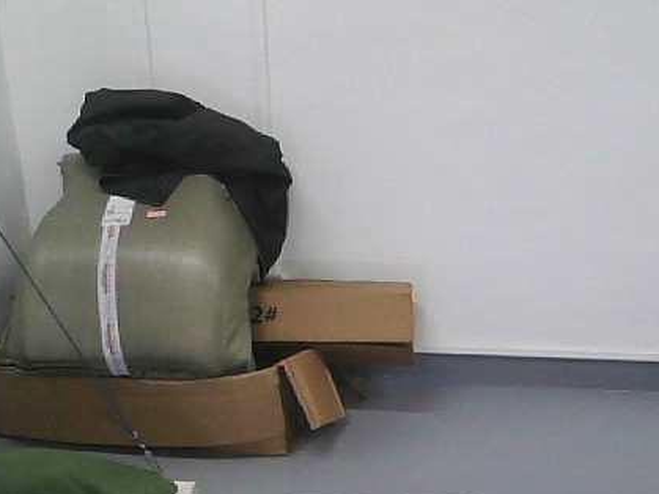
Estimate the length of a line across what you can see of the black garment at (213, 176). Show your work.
Actual size ≈ 61.0 cm
Opposite edges: (80, 108), (287, 215)
Apparent size = √((287 − 80)² + (215 − 108)²) = 233 px
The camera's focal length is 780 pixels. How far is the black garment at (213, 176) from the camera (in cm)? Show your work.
Depth = focal length × actual size / apparent size = 780 × 61.0 / 233 = 204.2 cm
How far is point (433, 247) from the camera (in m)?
2.381
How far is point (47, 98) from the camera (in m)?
2.334
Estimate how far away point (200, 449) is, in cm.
210.0
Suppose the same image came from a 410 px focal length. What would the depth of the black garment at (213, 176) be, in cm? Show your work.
Depth = focal length × actual size / apparent size = 410 × 61.0 / 233 = 107.3 cm
